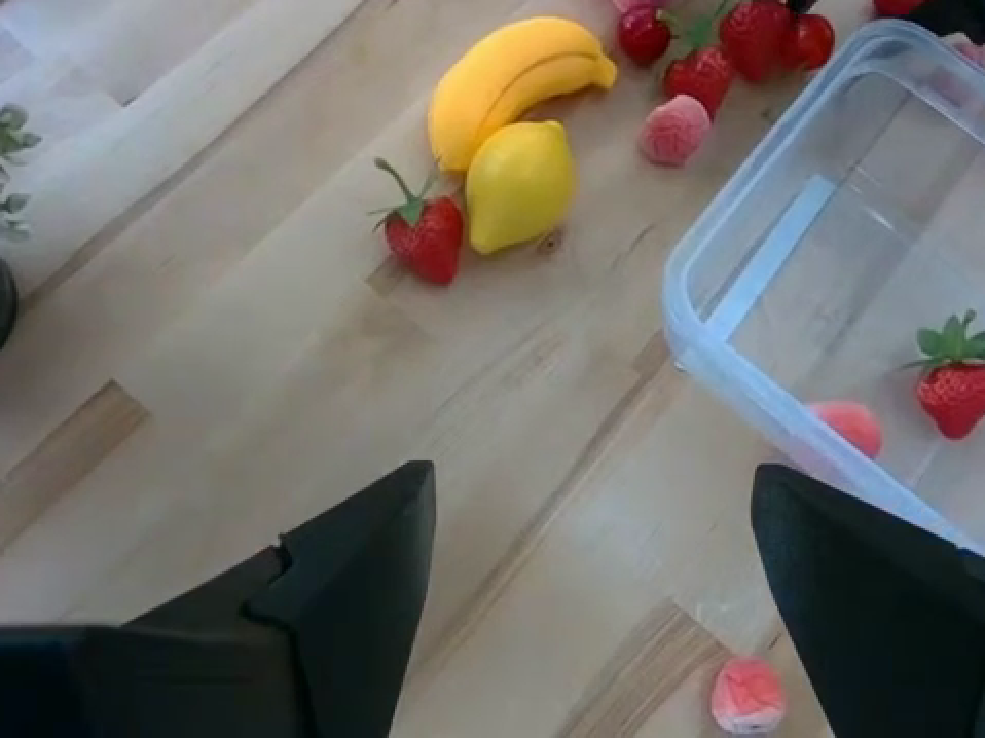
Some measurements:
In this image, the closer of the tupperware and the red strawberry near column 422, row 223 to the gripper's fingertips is the red strawberry.
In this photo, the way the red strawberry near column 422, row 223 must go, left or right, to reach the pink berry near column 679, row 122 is right.
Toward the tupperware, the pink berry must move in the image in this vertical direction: down.
